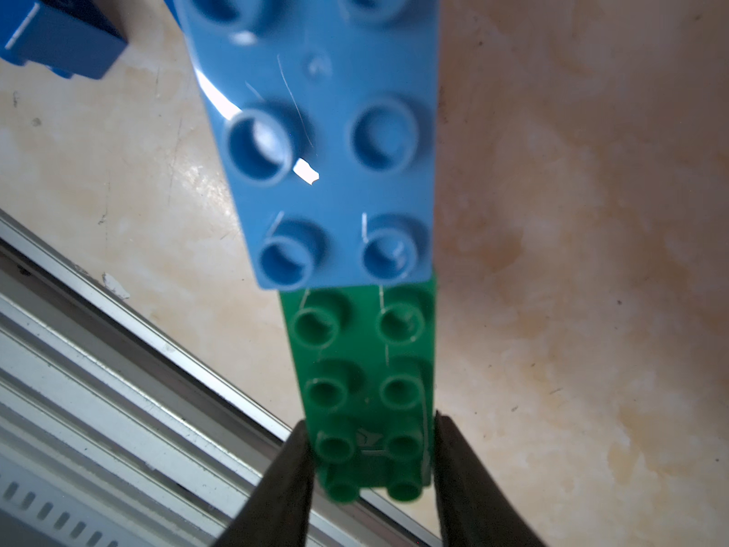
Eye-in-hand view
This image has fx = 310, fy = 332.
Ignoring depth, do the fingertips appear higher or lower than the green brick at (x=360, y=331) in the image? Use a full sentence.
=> In the image, the fingertips appear lower than the green brick at (x=360, y=331).
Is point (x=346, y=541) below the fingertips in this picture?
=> Yes.
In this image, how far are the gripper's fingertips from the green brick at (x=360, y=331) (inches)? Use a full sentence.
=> The gap between the jaw tips and the green brick at (x=360, y=331) is about 1.7 in.
